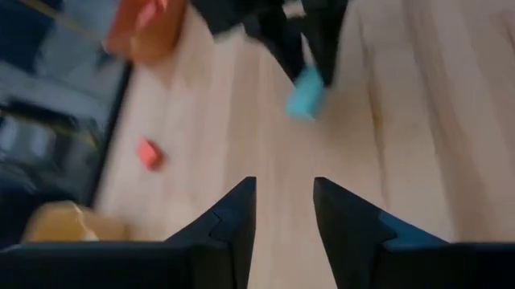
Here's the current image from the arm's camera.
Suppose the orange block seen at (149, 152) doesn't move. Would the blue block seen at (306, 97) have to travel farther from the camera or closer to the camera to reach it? farther
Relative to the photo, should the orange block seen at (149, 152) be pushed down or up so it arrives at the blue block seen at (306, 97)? up
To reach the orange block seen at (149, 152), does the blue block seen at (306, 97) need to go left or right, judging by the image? left
